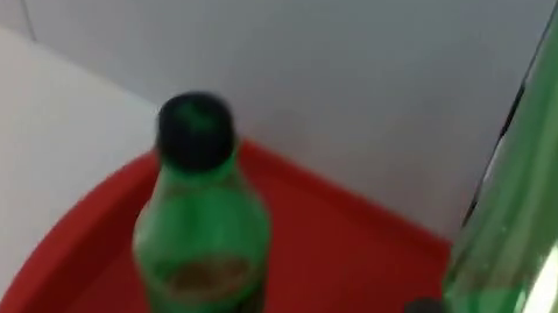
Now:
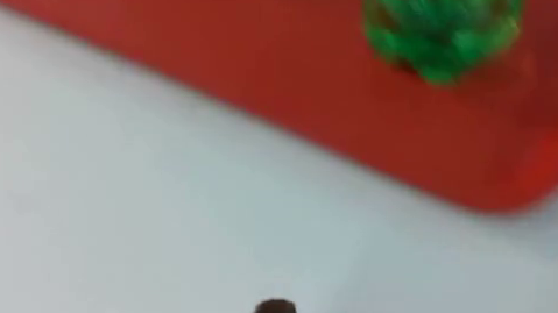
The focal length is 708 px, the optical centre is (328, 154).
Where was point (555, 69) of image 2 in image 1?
out of view
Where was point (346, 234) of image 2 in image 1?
out of view
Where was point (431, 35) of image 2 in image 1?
out of view
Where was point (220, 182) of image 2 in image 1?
out of view
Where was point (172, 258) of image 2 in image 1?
out of view
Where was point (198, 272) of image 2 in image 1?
out of view
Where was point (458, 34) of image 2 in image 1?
out of view
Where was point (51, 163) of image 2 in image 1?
out of view
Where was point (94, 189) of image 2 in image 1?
out of view
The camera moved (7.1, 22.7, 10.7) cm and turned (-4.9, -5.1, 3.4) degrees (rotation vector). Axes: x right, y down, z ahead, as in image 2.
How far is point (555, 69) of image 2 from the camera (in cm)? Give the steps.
In image 1: out of view, so can't triangulate
Depth ≈ 28.9 cm
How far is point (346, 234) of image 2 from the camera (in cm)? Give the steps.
In image 1: out of view, so can't triangulate
Depth ≈ 25.5 cm
